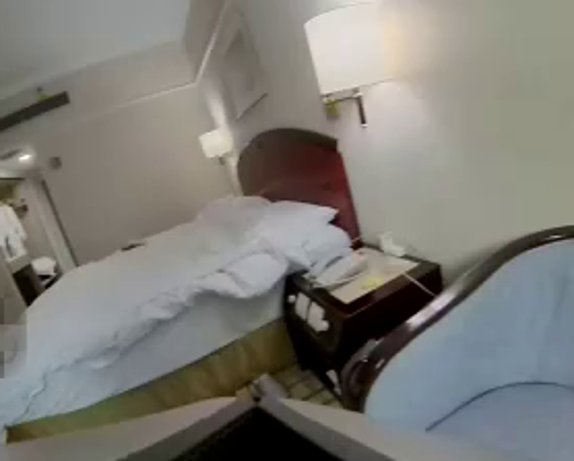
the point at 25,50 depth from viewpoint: 86.8in
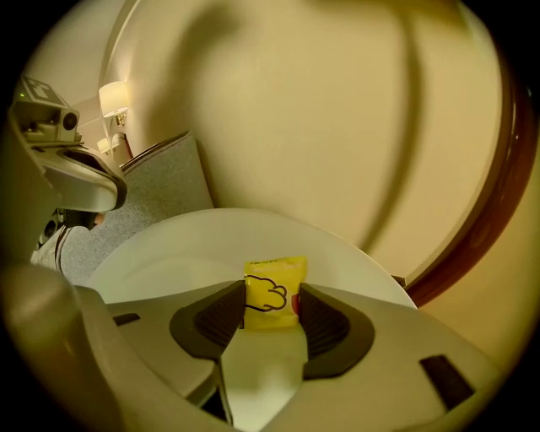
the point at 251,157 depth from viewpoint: 17.3in
